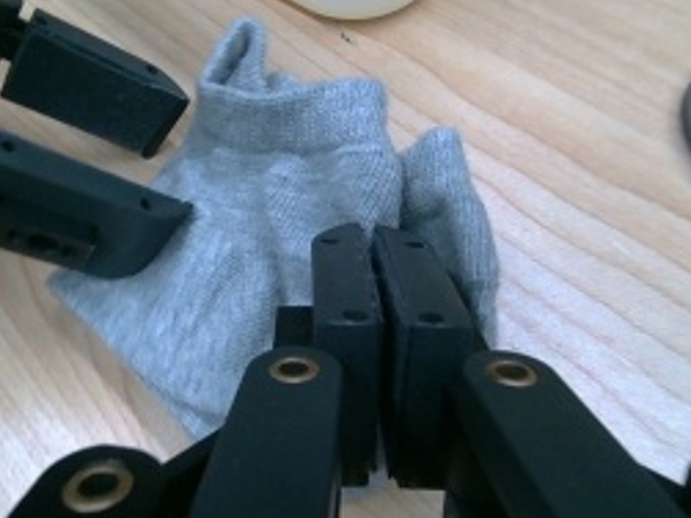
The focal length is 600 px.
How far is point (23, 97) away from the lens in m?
0.139

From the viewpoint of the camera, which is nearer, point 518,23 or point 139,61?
point 139,61

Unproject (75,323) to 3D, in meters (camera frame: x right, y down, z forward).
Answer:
(-0.064, 0.015, 0.139)

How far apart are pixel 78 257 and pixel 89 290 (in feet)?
0.091

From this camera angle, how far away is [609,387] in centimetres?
12.8

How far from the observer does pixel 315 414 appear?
0.063m

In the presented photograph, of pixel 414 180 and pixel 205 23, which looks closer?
pixel 414 180

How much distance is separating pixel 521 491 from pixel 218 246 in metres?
0.077

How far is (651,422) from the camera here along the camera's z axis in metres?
0.124

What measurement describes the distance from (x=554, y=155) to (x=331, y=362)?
0.353 feet

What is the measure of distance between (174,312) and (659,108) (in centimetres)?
13.5

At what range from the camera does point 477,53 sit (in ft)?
0.568

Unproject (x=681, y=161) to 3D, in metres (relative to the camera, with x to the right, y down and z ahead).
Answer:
(0.084, -0.025, 0.153)

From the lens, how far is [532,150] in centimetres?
15.7

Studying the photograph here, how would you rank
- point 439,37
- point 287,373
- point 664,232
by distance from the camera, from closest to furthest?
point 287,373
point 664,232
point 439,37

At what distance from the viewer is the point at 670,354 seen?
0.428ft

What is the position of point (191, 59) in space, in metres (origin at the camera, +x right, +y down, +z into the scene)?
(-0.046, -0.060, 0.177)

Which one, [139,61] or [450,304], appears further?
[139,61]

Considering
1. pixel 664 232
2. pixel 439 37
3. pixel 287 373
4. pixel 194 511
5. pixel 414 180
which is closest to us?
pixel 194 511

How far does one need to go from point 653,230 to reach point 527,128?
4.0 centimetres

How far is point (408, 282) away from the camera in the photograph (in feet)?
0.282

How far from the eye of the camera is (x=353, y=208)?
110mm

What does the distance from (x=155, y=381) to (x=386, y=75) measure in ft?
0.354
